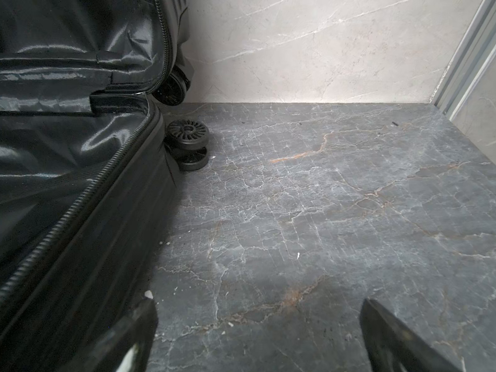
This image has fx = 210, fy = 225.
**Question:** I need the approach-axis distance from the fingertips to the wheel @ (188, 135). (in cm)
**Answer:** About 19.5 centimeters

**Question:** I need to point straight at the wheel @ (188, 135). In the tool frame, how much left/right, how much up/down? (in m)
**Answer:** Left 0.095 meters, then up 0.026 meters

